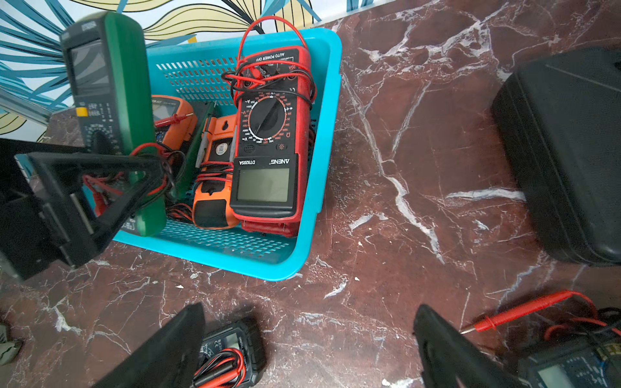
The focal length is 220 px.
**Question:** Once the picture is rotated 180 degrees, which would have the larger top-origin y pixel value, the red probe at [546, 301] or the orange multimeter at [212, 212]?
A: the red probe B: the orange multimeter
**Answer:** B

**Question:** Would a small rightward shift of the gripper, as seen by the wrist camera, take it away from or toward the orange multimeter at [212, 212]?
A: toward B: away from
**Answer:** B

**Question:** If the red probe at [546, 301] and the orange multimeter at [212, 212] swapped places, which one would move rightward in the picture, the orange multimeter at [212, 212] or the red probe at [546, 301]?
A: the orange multimeter B: the red probe
**Answer:** A

**Question:** In a list sorted by increasing x-coordinate, would an object exactly at the image centre come after or before the teal basket at [186, 68]?
A: after B: before
**Answer:** A

